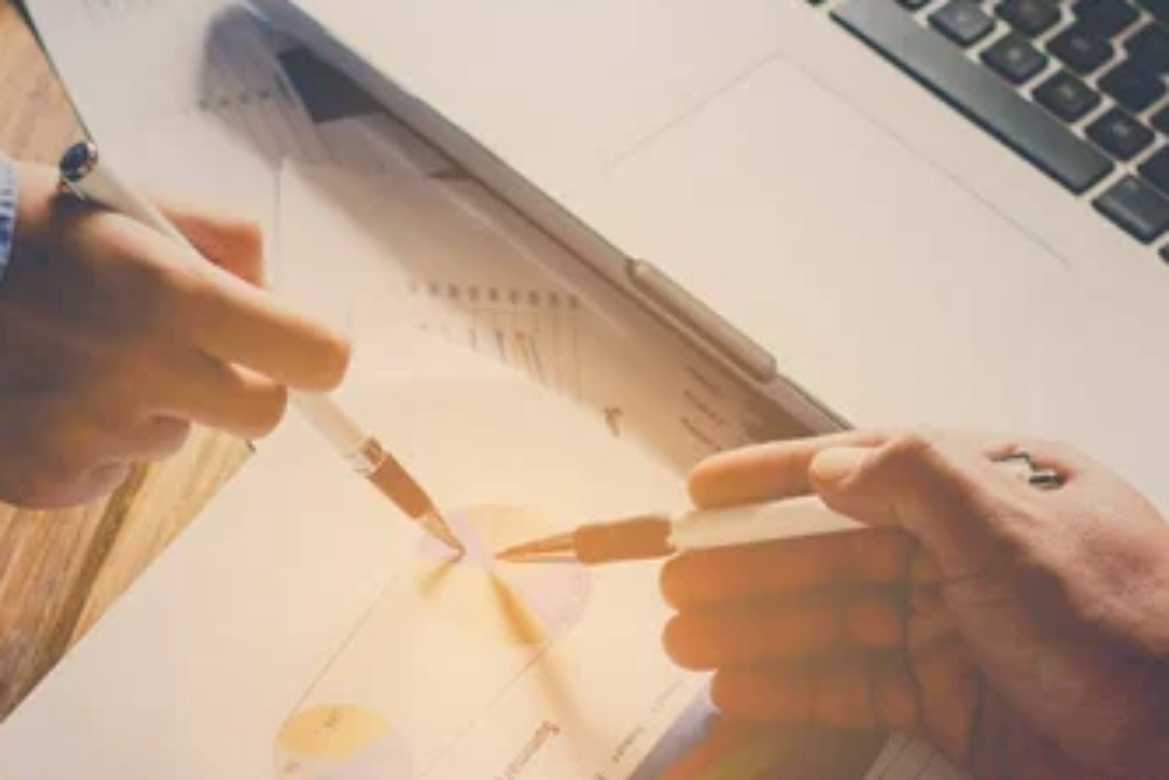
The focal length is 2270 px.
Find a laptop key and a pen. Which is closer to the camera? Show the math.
Laptop key: at (974, 92), depth ~ 58.5 cm
Pen: at (306, 403), depth ~ 52.2 cm
Depths: 52.2 < 58.5
Closer to the camera: pen
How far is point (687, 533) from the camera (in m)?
0.53
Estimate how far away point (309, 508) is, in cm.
55.1
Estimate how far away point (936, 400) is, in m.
0.54
